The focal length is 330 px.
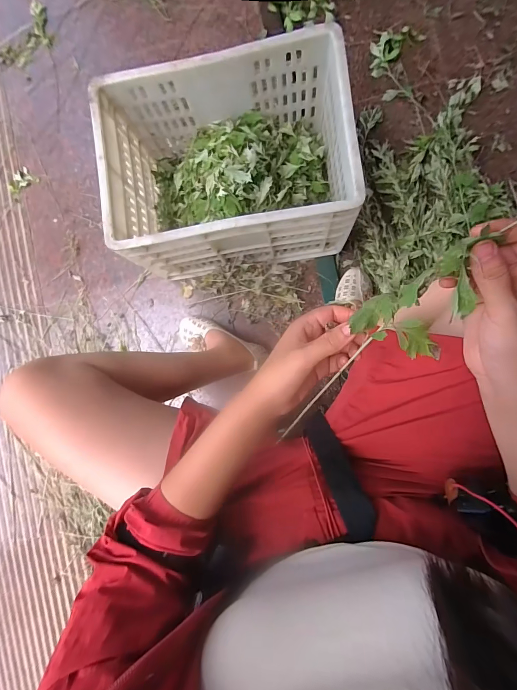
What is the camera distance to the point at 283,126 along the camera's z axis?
0.73 metres

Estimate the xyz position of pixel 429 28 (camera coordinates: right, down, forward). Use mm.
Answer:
(436, -804, 842)

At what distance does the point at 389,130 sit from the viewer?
833 mm

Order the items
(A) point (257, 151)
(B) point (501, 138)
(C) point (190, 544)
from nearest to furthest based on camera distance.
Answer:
(C) point (190, 544)
(A) point (257, 151)
(B) point (501, 138)

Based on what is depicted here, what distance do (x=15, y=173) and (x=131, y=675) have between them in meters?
1.18

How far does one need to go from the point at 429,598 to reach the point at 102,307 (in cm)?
91.6

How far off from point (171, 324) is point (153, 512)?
25.06 inches

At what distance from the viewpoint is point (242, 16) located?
0.86m

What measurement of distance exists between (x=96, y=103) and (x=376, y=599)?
2.676 feet

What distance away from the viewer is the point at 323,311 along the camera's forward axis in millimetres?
316

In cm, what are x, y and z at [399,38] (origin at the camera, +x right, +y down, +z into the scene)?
(35.0, -75.9, 82.1)

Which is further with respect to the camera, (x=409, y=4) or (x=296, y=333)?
(x=409, y=4)

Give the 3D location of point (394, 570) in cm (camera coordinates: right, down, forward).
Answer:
(9.1, 15.0, 22.0)

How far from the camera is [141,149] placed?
778 millimetres

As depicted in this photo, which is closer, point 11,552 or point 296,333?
point 296,333

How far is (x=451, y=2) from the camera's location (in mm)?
834

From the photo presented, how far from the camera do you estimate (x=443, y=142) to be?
2.565 feet

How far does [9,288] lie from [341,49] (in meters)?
0.99

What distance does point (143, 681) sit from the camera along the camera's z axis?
18.7 centimetres

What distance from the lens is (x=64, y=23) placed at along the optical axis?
92.9 centimetres

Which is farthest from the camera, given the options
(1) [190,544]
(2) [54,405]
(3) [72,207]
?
(3) [72,207]

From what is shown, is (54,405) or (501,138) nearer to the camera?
(54,405)

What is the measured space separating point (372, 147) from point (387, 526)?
0.84 metres
